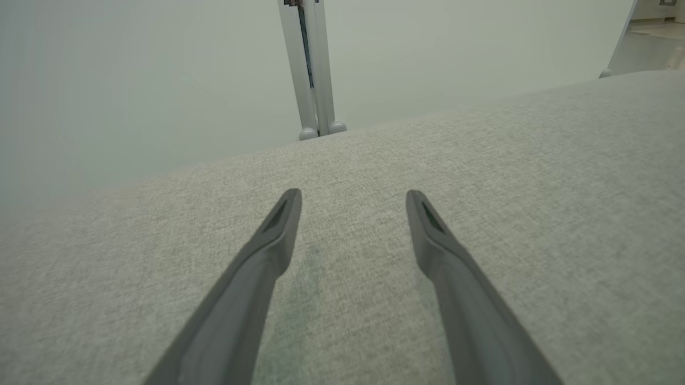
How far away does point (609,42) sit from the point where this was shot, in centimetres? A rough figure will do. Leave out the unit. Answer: 76
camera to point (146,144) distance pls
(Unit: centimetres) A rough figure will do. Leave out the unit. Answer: 47
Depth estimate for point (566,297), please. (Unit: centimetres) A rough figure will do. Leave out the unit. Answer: 9
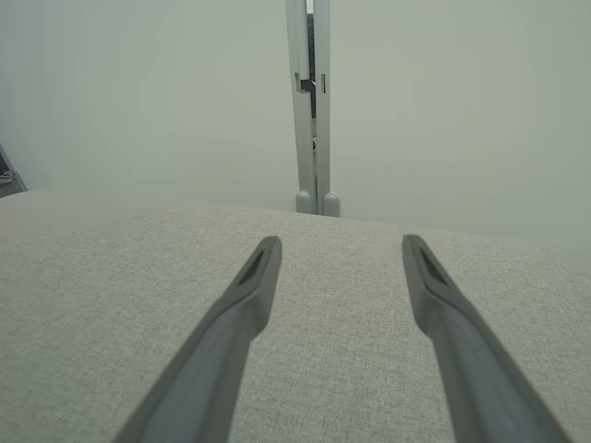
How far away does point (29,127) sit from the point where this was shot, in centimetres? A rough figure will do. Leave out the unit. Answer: 91
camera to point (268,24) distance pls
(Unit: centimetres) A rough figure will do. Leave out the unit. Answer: 58
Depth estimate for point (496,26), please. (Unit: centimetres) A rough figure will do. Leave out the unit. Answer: 46
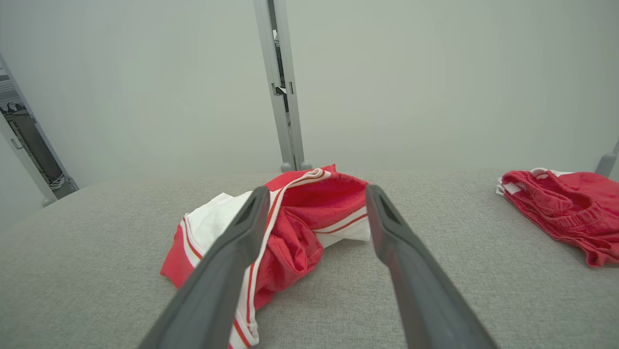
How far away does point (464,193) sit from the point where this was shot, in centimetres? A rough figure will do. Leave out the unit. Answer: 35
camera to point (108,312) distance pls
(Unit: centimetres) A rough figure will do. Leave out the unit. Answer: 23
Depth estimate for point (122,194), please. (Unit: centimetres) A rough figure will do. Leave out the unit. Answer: 47
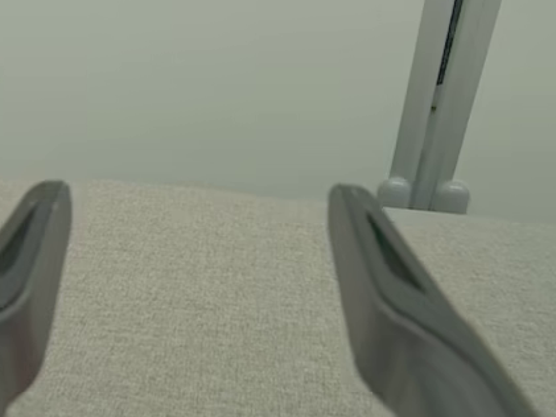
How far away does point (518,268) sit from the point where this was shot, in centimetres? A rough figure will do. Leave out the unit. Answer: 41
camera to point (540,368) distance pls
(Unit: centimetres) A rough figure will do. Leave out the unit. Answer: 33
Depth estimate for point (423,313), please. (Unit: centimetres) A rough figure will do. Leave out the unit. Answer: 8
